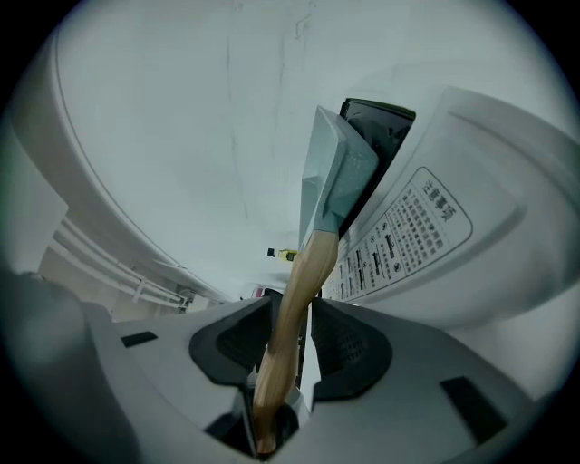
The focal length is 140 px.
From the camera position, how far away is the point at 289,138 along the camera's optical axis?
285mm

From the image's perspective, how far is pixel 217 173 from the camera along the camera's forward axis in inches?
15.22

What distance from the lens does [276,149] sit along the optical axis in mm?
313

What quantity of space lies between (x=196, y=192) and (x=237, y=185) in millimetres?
200

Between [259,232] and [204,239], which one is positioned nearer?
[259,232]

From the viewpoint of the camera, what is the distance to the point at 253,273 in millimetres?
1162

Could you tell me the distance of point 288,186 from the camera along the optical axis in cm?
39.9

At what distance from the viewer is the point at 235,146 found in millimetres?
312

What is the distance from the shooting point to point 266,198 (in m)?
0.447

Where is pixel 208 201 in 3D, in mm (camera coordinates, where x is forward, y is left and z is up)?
(493, 330, 121)

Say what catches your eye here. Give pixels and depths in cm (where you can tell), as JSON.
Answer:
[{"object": "stove", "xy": [443, 244]}, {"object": "pan", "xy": [330, 172]}, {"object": "handle", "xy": [295, 309], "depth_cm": 10.2}]

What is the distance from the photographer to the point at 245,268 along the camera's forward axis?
3.564 feet

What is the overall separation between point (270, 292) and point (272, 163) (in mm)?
958

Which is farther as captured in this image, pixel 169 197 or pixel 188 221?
pixel 188 221

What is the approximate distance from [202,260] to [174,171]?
0.955 metres

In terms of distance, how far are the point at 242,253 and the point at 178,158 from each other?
2.052 ft

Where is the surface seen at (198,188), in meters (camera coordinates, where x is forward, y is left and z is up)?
(0.440, 0.348, 0.163)

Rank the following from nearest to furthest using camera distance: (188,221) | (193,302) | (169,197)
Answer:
1. (169,197)
2. (188,221)
3. (193,302)
